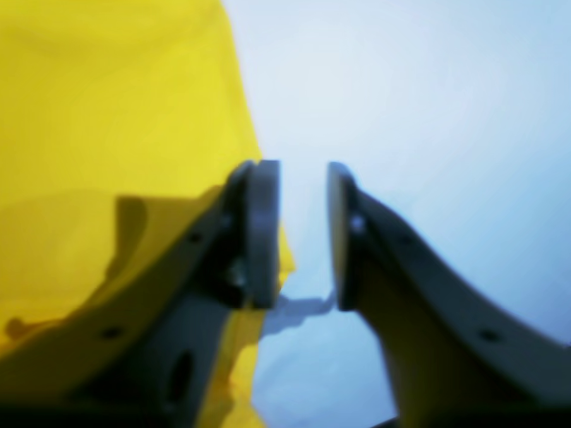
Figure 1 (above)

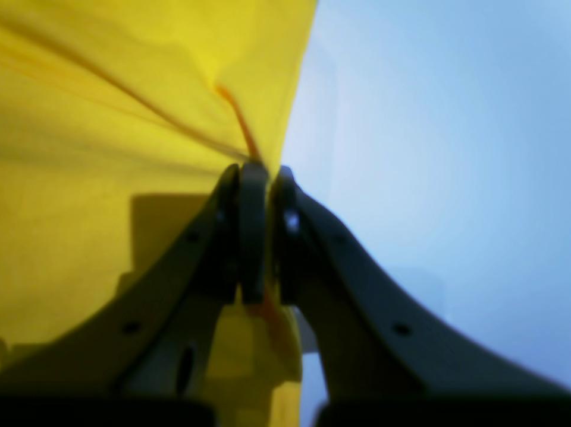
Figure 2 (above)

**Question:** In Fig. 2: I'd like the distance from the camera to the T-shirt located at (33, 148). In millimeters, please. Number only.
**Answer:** 117

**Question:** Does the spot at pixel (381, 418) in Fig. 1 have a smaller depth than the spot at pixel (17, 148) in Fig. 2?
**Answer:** nope

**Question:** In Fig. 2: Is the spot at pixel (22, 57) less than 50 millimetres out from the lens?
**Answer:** nope

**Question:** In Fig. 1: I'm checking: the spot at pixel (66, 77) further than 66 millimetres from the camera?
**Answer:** yep

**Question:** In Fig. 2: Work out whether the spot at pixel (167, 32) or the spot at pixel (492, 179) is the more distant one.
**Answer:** spot at pixel (492, 179)

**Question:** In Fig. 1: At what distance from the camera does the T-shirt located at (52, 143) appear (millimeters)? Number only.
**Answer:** 154

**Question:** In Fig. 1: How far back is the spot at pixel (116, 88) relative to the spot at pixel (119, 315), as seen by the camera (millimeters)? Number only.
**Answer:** 95

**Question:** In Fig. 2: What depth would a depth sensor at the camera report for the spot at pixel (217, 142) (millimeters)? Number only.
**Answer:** 127

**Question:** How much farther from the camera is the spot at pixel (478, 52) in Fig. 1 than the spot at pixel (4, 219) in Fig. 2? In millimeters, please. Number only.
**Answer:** 113

